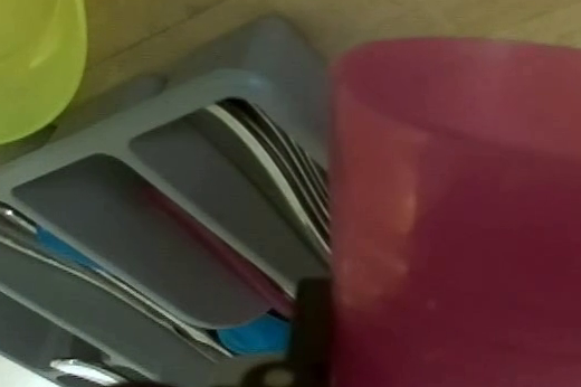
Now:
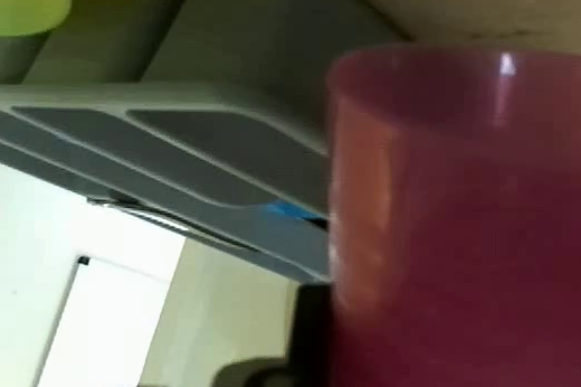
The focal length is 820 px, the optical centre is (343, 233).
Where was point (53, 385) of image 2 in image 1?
out of view
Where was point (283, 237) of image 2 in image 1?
out of view
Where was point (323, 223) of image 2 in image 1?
hidden
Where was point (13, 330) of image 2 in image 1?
out of view
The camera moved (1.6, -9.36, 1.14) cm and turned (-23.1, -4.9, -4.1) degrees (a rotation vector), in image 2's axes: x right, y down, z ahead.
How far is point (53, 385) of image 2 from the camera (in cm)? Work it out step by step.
Match in image 1: out of view, so can't triangulate
Estimated depth ≈ 182.7 cm
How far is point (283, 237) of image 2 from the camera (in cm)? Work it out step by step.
Match in image 1: out of view, so can't triangulate
Estimated depth ≈ 42.2 cm
